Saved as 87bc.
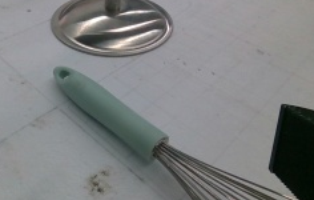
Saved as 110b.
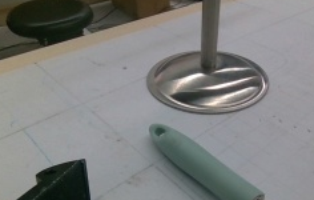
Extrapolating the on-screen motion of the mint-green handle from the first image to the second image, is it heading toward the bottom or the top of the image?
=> the bottom
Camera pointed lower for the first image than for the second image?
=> yes
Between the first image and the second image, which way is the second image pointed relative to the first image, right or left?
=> left
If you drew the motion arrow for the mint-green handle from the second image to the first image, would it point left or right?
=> left
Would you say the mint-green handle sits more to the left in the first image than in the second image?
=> yes
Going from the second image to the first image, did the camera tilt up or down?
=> down
